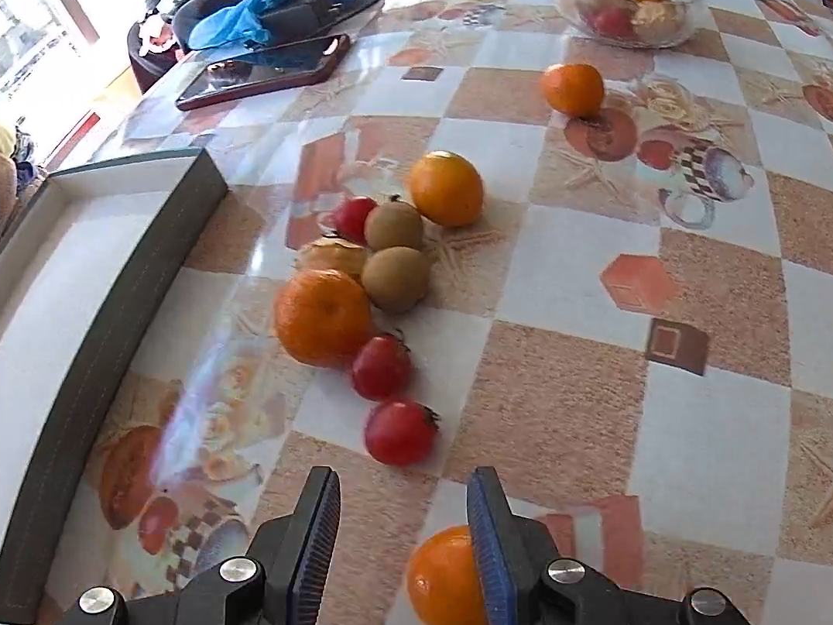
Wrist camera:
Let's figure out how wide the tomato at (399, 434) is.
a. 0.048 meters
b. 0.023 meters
b
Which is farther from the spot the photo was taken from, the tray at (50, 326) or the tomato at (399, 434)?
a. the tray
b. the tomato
a
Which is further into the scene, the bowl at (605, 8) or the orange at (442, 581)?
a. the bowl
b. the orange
a
